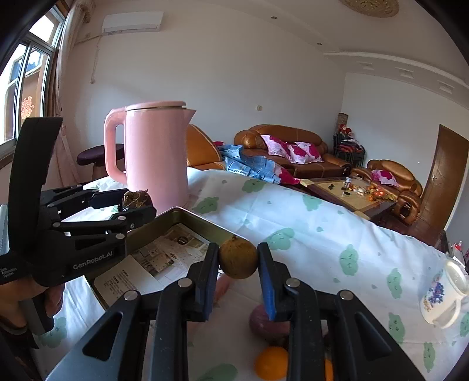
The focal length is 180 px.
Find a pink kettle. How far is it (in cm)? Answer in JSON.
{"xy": [155, 127], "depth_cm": 26.8}
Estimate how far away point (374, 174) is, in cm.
252.1
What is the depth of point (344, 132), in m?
3.321
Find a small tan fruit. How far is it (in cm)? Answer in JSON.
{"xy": [238, 258], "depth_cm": 10.6}
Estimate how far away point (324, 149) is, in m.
3.205
